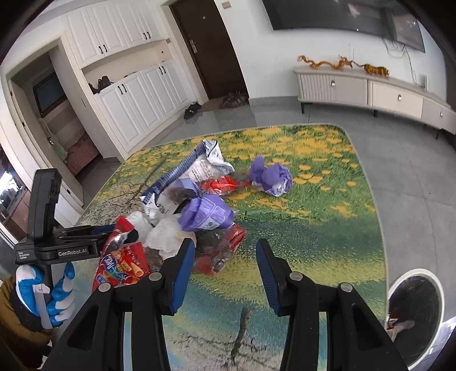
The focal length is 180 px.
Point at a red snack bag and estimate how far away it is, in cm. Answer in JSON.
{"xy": [222, 186], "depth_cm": 21.2}
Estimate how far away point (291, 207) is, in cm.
18.6
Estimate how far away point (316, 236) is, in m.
0.15
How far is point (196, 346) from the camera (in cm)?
11.3
